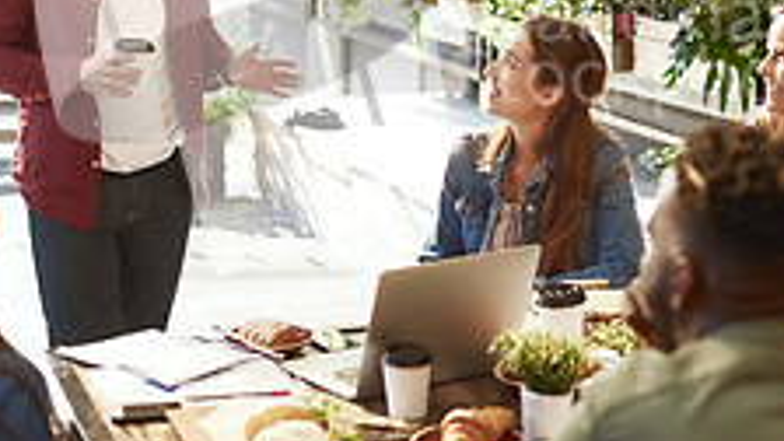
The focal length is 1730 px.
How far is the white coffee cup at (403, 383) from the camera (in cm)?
265.6
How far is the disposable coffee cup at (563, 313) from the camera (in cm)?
295.3
